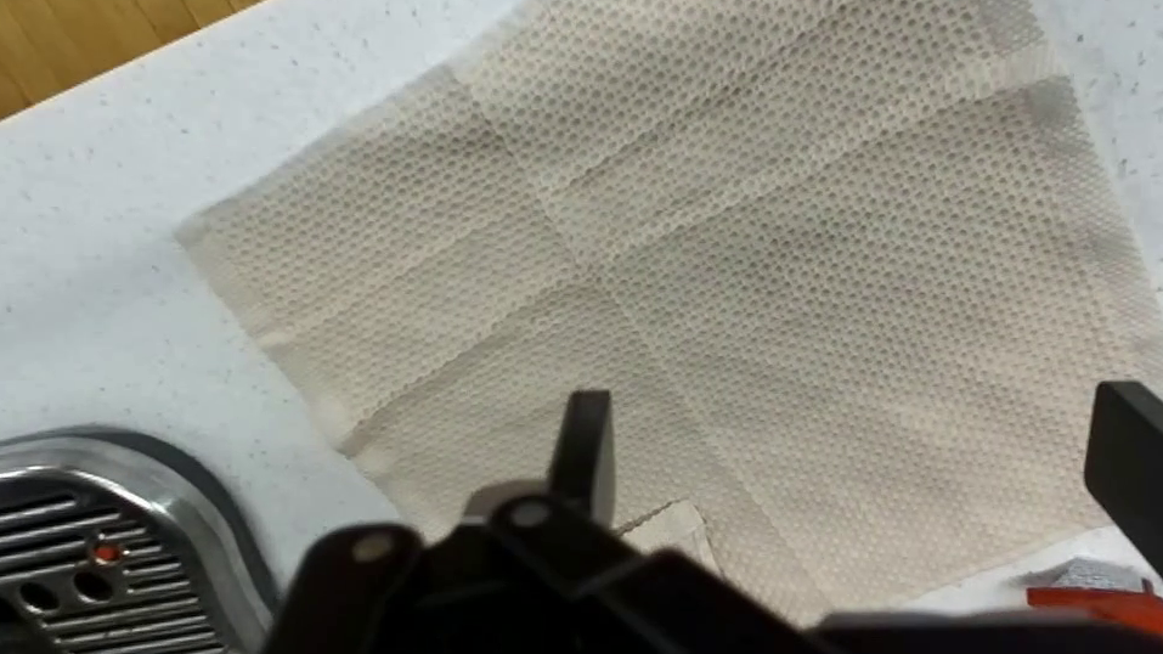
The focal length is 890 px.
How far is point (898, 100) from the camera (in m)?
0.330
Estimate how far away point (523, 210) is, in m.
0.361
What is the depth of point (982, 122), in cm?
32.7
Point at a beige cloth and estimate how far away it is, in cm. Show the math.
Pixel: (733, 202)
Endpoints: (337, 444), (1080, 123)
Size in pixels = √((1080 - 337)² + (444 - 123)²) = 809 px
Actual size ≈ 34.6 cm
Depth = focal length × actual size / size in pixels = 890 × 34.6 / 809 = 38.1 cm
